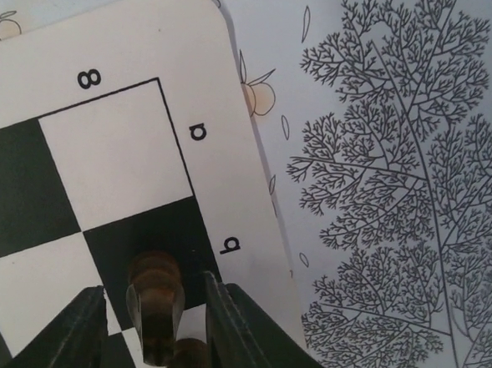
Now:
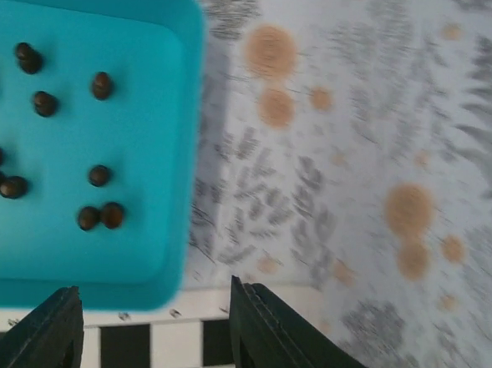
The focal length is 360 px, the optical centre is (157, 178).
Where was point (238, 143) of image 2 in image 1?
out of view
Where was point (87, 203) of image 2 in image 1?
out of view
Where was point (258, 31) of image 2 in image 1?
out of view
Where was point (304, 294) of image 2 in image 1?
[172, 22]
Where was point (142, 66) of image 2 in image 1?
out of view
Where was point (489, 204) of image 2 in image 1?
out of view
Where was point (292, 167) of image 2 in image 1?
out of view
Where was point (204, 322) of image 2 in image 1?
out of view
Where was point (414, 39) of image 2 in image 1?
out of view
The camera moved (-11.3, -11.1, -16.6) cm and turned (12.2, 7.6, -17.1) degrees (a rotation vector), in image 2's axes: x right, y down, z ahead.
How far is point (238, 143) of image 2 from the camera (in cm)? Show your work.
In image 1: out of view, so can't triangulate
Estimated depth ~ 26.4 cm
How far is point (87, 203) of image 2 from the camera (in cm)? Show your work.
In image 1: out of view, so can't triangulate
Estimated depth ~ 24.5 cm
